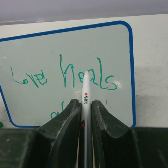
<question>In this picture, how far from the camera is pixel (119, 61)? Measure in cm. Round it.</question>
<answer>26 cm.</answer>
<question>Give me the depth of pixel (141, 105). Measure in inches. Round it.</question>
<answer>14 in.</answer>
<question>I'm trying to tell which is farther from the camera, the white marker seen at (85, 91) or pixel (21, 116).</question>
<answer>Pixel (21, 116).</answer>
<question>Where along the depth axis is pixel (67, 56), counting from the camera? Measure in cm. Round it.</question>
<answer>29 cm.</answer>
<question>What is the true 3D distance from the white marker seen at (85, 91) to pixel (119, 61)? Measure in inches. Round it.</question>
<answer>5 in.</answer>
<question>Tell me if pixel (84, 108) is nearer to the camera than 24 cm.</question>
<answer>Yes.</answer>
